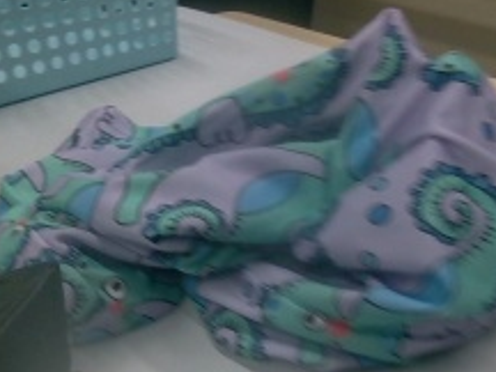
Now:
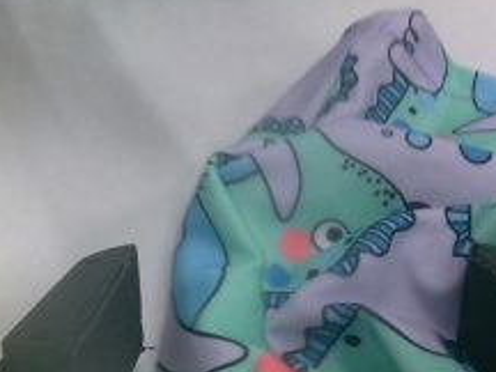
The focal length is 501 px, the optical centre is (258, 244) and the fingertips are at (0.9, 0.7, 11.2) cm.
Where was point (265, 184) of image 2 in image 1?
[27, 179]
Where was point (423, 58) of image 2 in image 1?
[117, 125]
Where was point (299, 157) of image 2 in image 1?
[43, 166]
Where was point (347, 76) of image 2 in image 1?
[75, 138]
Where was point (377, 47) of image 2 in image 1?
[89, 123]
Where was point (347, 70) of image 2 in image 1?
[75, 135]
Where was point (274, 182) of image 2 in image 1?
[32, 177]
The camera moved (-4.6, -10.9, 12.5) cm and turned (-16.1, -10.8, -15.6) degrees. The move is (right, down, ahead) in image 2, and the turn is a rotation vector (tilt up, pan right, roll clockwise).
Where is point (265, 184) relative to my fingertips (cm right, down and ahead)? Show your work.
In image 1: (27, 179)
Lens distortion: small
Corrected for the turn = (27, 179) rotated by (16.1, 10.8, 15.6) degrees = (163, -14)
Disparity in y = -14 - 184 = -198 px
Pixels from centre = -14 - 244 = -258 px
Depth = (focal length * move down - pixels from centre * move ahead) / disparity = (501 * (-10.9) - (-258) * 12.5) / (-198) = (-5460.9 - (-3225)) / (-198) = -2235.9 / (-198) = 11.3 cm
Right of the camera = (x - centre x) * depth / focal length = (265 - 258) * 11.3 / 501 = 0.2 cm
Down from the camera = (y - centre y) * depth / focal length = (184 - 244) * 11.3 / 501 = -1.4 cm
Offset = (right, down, depth) - fingertips = (0.2, -1.4, 11.3) - (0.9, 0.7, 11.2) = (-0.7, -2.1, 0.1) cm
Between the fingers? no
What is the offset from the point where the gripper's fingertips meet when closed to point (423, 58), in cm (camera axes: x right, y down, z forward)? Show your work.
In image 1: (117, 125)
Lens distortion: small
Corrected for the turn = (117, 125) rotated by (16.1, 10.8, 15.6) degrees = (264, -57)
Disparity in x = 264 - 423 = -159 px
Pixels from centre = 264 - 258 = 6 px
Depth = (focal length * move right - pixels from centre * move ahead) / disparity = (501 * (-4.6) - 6 * 12.5) / (-159) = (-2304.6 - 75) / (-159) = -2379.6 / (-159) = 15.0 cm
Right of the camera = (x - centre x) * depth / focal length = (423 - 258) * 15.0 / 501 = 4.9 cm
Down from the camera = (y - centre y) * depth / focal length = (58 - 244) * 15.0 / 501 = -5.6 cm
Offset = (right, down, depth) - fingertips = (4.9, -5.6, 15.0) - (0.9, 0.7, 11.2) = (4.0, -6.3, 3.8) cm
Between the fingers? no
